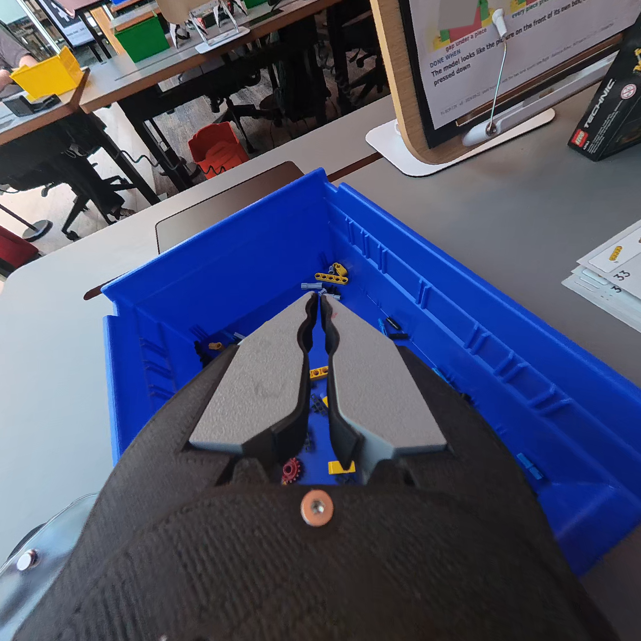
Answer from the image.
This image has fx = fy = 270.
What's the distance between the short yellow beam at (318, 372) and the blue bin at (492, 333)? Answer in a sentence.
The estimated distance from the blue bin at (492, 333) to the short yellow beam at (318, 372) is 139 mm.
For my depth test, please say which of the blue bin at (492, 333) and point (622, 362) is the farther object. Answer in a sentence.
Comparing the blue bin at (492, 333) with point (622, 362), the object at greater depth is point (622, 362).
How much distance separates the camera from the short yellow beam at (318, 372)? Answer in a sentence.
Measured from the camera, the short yellow beam at (318, 372) is 242 mm away.
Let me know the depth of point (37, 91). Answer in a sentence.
Point (37, 91) has a depth from the camera of 1140 mm.
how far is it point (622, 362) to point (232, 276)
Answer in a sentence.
The real-world distance between point (622, 362) and point (232, 276) is approximately 328 mm.
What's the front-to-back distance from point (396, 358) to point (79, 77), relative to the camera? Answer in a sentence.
Subtracting the depth of point (396, 358) from that of point (79, 77) gives 1158 mm.
